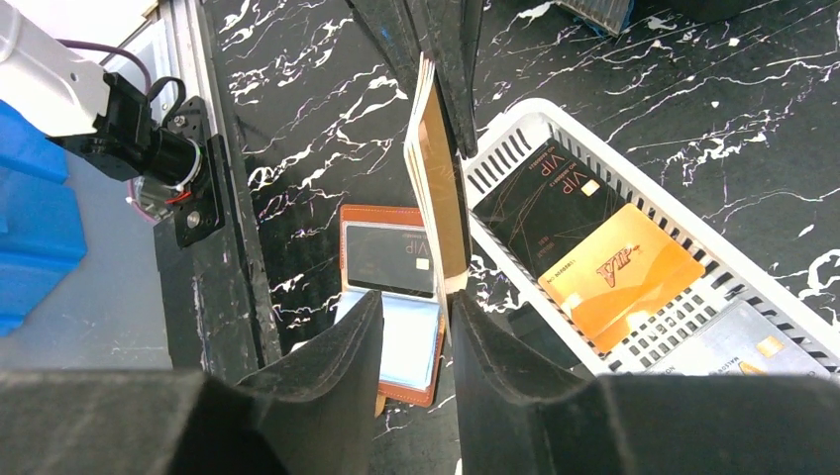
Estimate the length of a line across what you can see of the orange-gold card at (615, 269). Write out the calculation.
Actual span ≈ 6.5 cm
Edges: (588, 237), (653, 313)
Span in the image = √((653 - 588)² + (313 - 237)²) = 100 px
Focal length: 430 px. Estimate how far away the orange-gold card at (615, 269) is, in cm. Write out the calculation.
Depth = focal length × actual span / span in the image = 430 × 6.5 / 100 = 27.9 cm
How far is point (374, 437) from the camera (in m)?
0.353
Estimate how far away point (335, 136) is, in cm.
44.6
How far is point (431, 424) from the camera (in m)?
0.336
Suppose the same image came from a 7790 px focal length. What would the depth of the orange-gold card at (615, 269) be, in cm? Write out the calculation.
Depth = focal length × actual span / span in the image = 7790 × 6.5 / 100 = 506.4 cm
